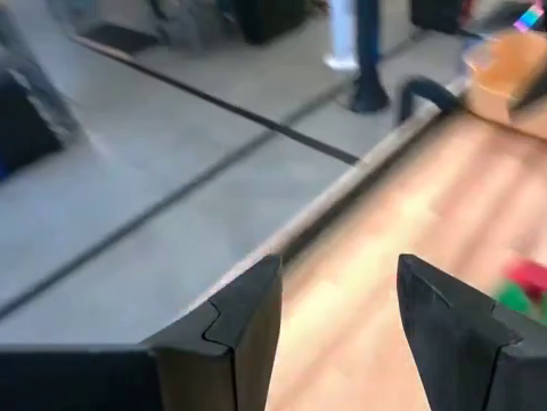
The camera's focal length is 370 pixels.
[request] So how far away from us is point (x=67, y=327) in this picture? Answer in a sentence.
[reply] The camera is separated from point (x=67, y=327) by 148 centimetres.
[request] So how far away from us is point (x=264, y=360) in this picture? Answer in a sentence.
[reply] The camera is separated from point (x=264, y=360) by 8 centimetres.
[request] So how far away from us is point (x=73, y=336) in this picture? Answer in a sentence.
[reply] The camera is separated from point (x=73, y=336) by 144 centimetres.
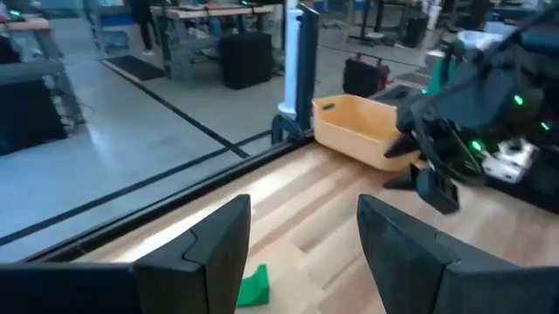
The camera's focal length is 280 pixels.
[request] So how far away from us is point (x=66, y=154) in this picture? Answer in a sentence.
[reply] The camera is separated from point (x=66, y=154) by 212 centimetres.
[request] So how far away from us is point (x=163, y=23) in this picture? Answer in a sentence.
[reply] The camera is separated from point (x=163, y=23) by 323 centimetres.
[request] So how far away from us is point (x=211, y=137) in this picture? Answer in a sentence.
[reply] The camera is separated from point (x=211, y=137) by 236 centimetres.
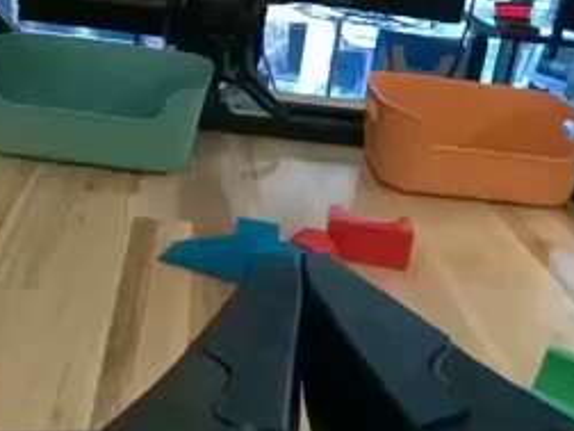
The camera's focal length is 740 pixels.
[request] So how far away from us is point (x=424, y=242) in this picture? Answer in a sentence.
[reply] The camera is separated from point (x=424, y=242) by 58 centimetres.
[request] So how far away from us is point (x=420, y=240) in this picture? Answer in a sentence.
[reply] The camera is separated from point (x=420, y=240) by 59 centimetres.
[request] So how far away from us is point (x=35, y=240) in this picture? Answer in a sentence.
[reply] The camera is separated from point (x=35, y=240) by 49 centimetres.
